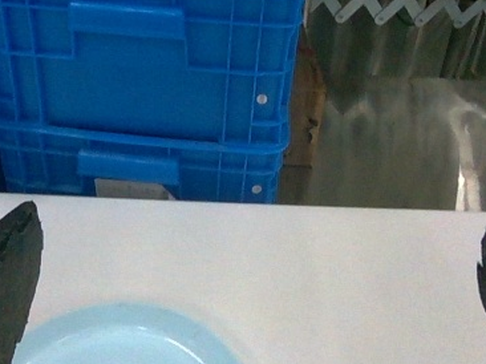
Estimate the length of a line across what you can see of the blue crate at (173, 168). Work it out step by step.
Real span ≈ 29.8 cm
Opposite edges: (0, 155), (278, 177)
Span in the image = √((278 − 0)² + (177 − 155)²) = 279 px
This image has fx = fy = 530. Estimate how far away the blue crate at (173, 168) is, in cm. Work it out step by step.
Distance from the camera = focal length × real span / span in the image = 530 × 29.8 / 279 = 56.6 cm
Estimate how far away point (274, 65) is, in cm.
50.3
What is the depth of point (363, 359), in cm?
38.4
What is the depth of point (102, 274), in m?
0.443
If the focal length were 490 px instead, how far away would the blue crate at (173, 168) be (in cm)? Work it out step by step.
Distance from the camera = focal length × real span / span in the image = 490 × 29.8 / 279 = 52.3 cm
